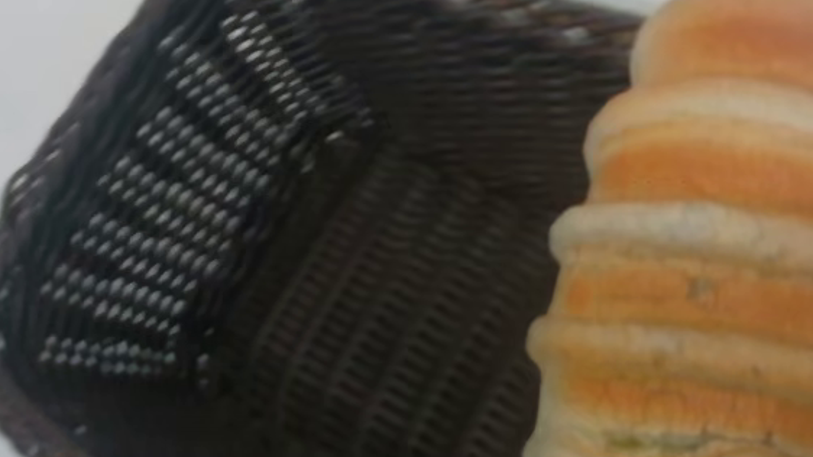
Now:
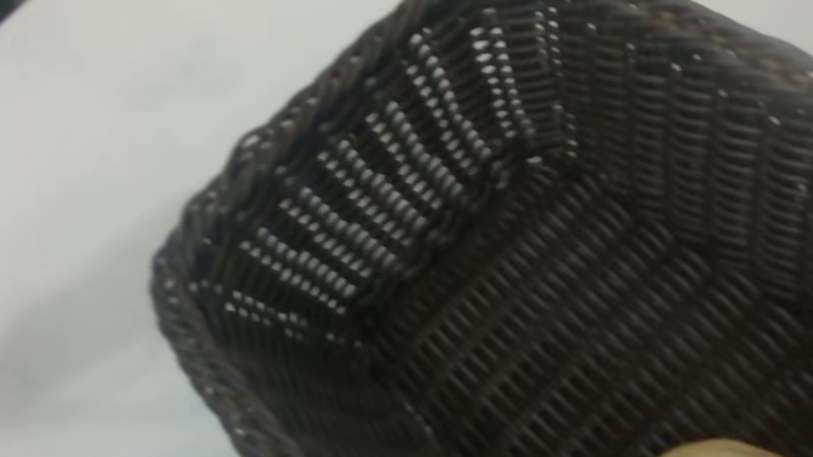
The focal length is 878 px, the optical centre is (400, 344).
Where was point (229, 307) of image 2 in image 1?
[44, 355]
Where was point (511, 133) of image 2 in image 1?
[301, 114]
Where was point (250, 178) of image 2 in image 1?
[29, 220]
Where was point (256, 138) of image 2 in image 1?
[25, 177]
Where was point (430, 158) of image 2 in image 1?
[224, 156]
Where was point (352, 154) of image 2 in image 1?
[134, 170]
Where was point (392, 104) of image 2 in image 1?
[164, 111]
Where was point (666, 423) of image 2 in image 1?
[506, 372]
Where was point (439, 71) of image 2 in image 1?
[203, 67]
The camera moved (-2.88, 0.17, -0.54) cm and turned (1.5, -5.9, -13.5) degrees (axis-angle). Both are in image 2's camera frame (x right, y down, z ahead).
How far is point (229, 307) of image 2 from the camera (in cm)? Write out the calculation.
Match in image 1: (44, 355)
Lens distortion: small
Corrected for the turn = (44, 355) rotated by (-1.5, 5.9, 13.5) degrees = (149, 307)
Disparity in x = 149 − 229 = -80 px
Pixels from centre = 149 − 400 = -251 px
Depth = (focal length × move right − pixels from centre × move ahead) / disparity = (878 × (-2.88) − (-251) × (-0.54)) / (-80) = (-2528.64 − 135.54) / (-80) = -2664.18 / (-80) = 33.3 cm
